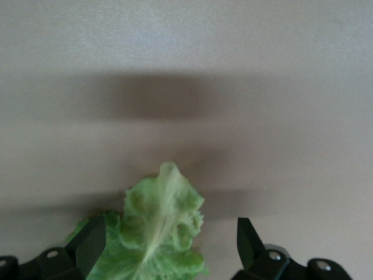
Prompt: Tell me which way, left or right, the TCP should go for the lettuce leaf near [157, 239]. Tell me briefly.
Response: Left, as far as I can tell.

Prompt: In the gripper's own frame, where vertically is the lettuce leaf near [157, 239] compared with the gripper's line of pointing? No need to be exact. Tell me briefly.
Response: Estimate: 0.01 metres down.

